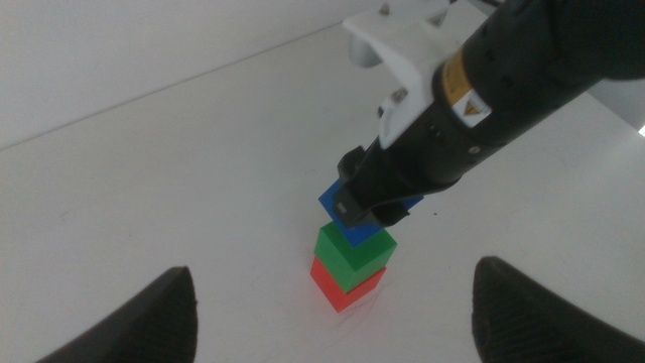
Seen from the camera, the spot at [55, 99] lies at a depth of 52.8 centimeters.
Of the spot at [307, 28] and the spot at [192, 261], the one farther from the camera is the spot at [307, 28].
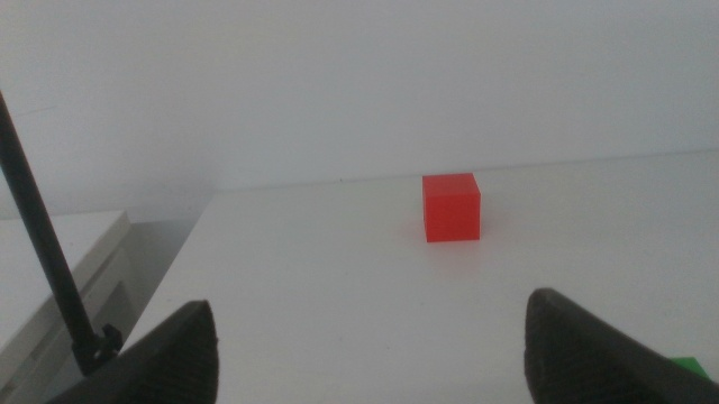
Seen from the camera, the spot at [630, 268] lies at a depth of 44.0 centimeters.
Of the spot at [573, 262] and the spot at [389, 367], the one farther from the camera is the spot at [573, 262].
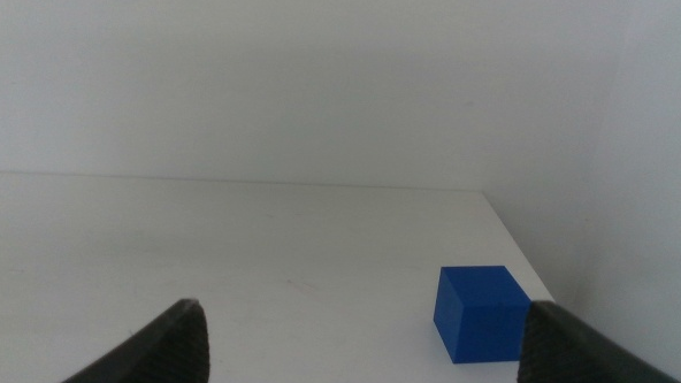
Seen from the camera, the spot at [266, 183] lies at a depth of 66.8 centimeters.
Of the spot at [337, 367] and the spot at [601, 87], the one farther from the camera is the spot at [601, 87].
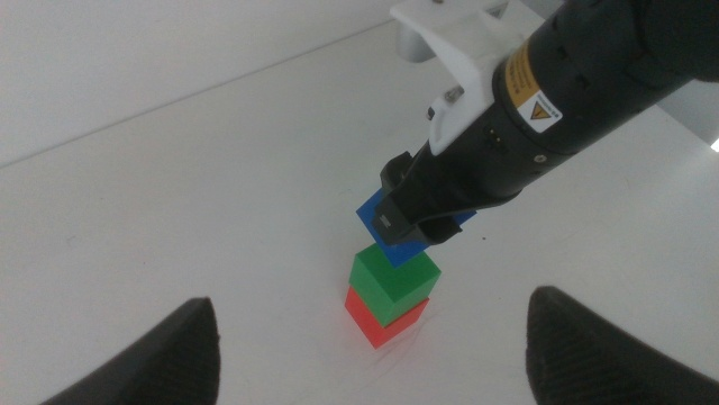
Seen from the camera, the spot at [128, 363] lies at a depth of 8.7 centimeters.
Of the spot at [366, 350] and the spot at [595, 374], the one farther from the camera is the spot at [366, 350].
